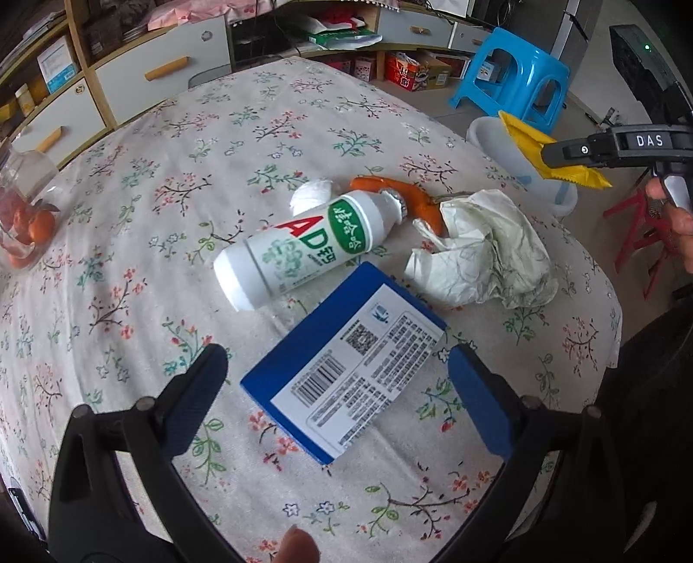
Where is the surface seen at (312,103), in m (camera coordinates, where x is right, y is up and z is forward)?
(-0.027, 0.189, 0.255)

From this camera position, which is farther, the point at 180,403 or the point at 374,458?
the point at 374,458

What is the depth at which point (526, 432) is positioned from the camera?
4.9cm

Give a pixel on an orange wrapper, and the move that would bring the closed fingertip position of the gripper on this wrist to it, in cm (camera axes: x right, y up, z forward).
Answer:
(407,199), offset (4.8, 8.4, 4.1)

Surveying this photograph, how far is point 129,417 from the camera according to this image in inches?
2.07

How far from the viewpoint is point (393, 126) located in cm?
24.2

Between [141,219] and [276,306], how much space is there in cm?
14.3

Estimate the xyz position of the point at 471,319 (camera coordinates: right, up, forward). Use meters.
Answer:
(0.085, -0.030, 0.152)

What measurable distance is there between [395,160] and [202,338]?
0.668 feet

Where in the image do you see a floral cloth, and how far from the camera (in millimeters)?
[173,173], 198 millimeters

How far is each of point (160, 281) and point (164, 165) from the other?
0.130 metres

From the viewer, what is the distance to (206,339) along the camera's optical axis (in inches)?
5.46

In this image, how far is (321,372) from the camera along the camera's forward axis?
4.39 inches

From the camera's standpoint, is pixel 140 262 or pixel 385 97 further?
pixel 385 97

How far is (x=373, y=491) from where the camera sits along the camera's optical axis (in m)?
0.104

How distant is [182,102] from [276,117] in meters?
0.161

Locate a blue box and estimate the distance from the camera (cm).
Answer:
[341,368], 11.3 cm

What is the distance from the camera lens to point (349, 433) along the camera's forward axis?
0.099 meters

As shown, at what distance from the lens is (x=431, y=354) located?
14.2 centimetres

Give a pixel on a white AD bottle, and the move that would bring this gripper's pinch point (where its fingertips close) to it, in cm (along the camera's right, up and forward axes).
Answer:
(302, 247), offset (-1.6, 4.7, 0.0)

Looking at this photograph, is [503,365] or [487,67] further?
[487,67]
